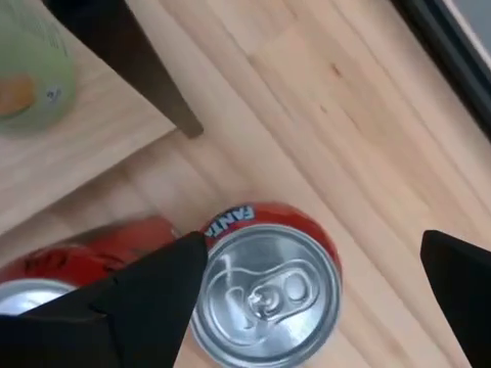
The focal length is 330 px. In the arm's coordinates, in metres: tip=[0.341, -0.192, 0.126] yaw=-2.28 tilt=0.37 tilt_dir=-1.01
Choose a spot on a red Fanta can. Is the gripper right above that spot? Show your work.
Red Fanta can: at (263, 281)
Where the gripper would land: (312, 237)
Offset right in the image ≈ -0.017 m
Offset up in the image ≈ -0.015 m
Image right, in the arm's axes = (cos(yaw), sin(yaw)) = (cos(-2.28), sin(-2.28)) = (-0.651, -0.759)
Image up, in the arm's axes = (-sin(yaw), cos(yaw)) = (0.759, -0.651)
Move = offset right · image right + offset up · image up = -0.017 · (-0.651, -0.759) + (-0.015) · (0.759, -0.651) = (0.000, 0.023) m
Goal = tip + move = (0.341, -0.192) + (0.000, 0.023) = (0.341, -0.169) m
Distance to move = √(0.000² + 0.023²) = 0.023 m
Lined up (within 0.02 m)? 0.023 ≥ 0.02, so no
